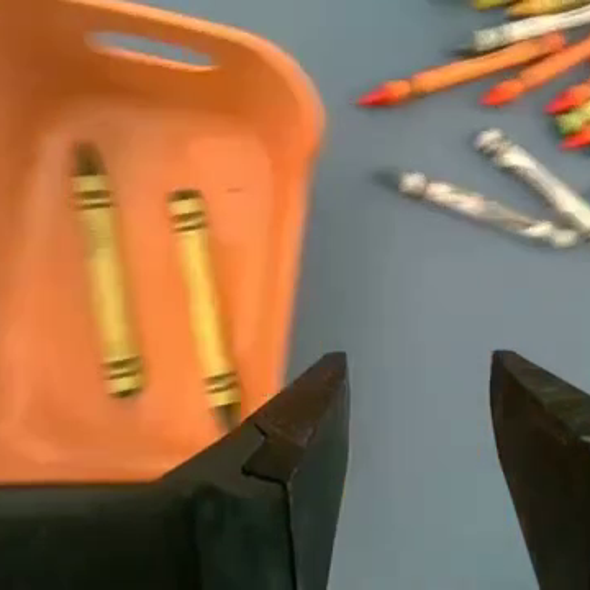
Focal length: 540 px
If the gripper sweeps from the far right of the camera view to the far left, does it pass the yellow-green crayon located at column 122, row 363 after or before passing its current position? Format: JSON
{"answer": "after"}

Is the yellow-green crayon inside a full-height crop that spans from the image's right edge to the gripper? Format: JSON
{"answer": "no"}

